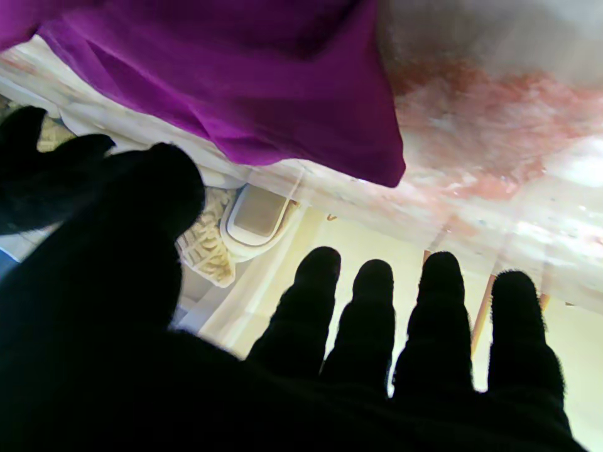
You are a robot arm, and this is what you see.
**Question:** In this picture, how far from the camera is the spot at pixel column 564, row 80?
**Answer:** Approx. 6.7 cm.

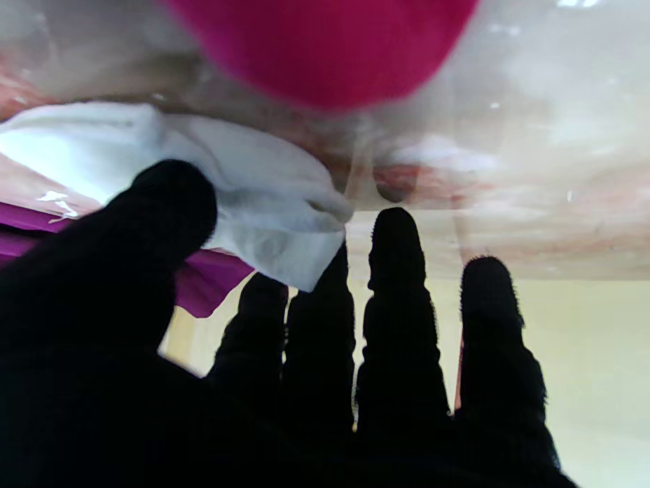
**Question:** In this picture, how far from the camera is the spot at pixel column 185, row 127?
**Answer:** Approx. 9.0 cm.

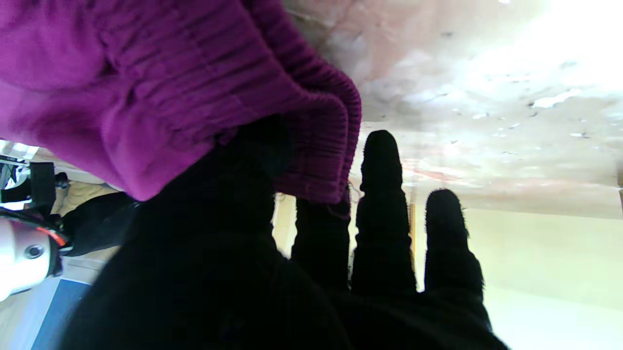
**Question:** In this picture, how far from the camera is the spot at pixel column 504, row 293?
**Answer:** Approx. 42.5 cm.

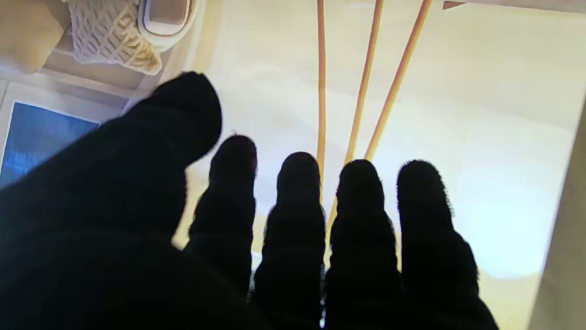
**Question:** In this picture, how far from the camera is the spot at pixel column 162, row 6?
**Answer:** Approx. 65.2 cm.

